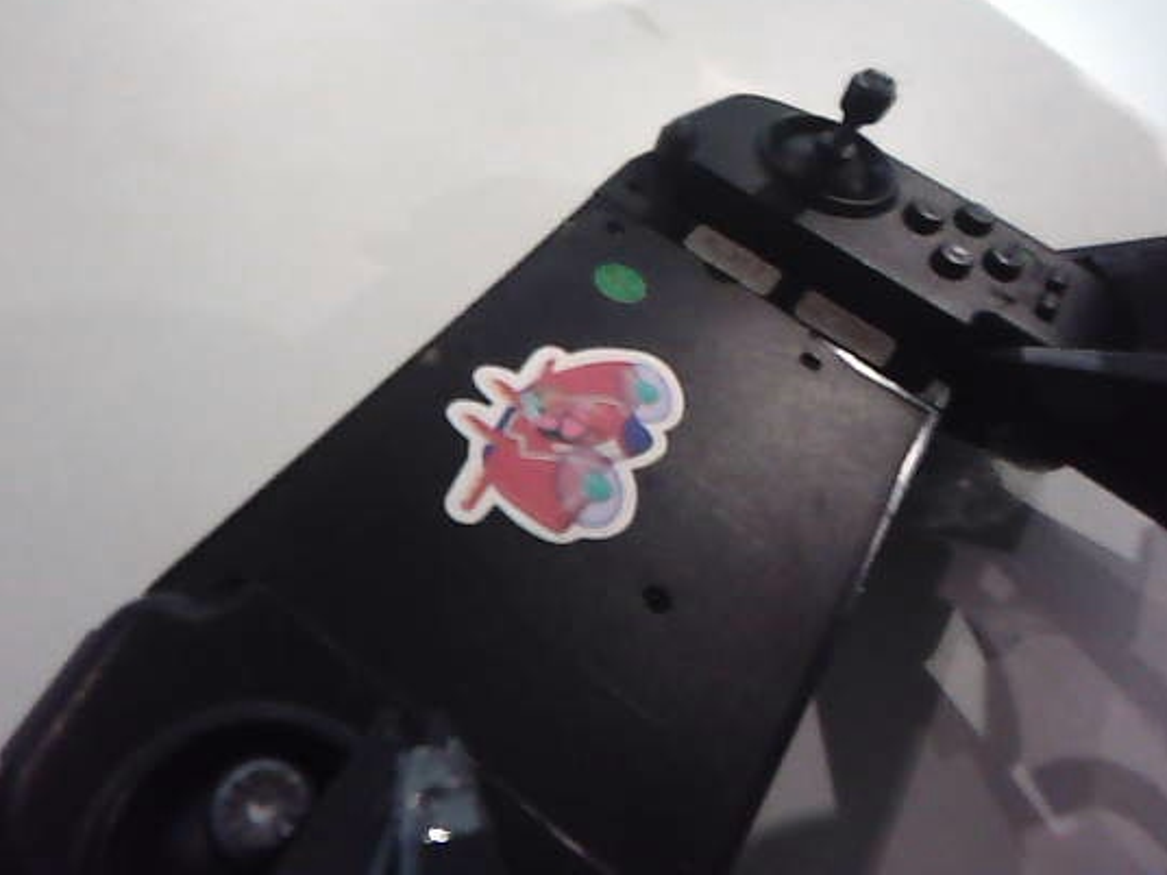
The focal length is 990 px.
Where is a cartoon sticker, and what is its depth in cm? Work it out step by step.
Pixel: (569, 423)
Opposite edges: (468, 442), (666, 448)
Apparent size = √((666 - 468)² + (448 - 442)²) = 198 px
Physical size ≈ 3.4 cm
Depth = focal length · physical size / apparent size = 990 · 3.4 / 198 = 17.0 cm
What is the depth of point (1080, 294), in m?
0.20
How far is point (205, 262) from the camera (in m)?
0.19
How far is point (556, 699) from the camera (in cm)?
13.1
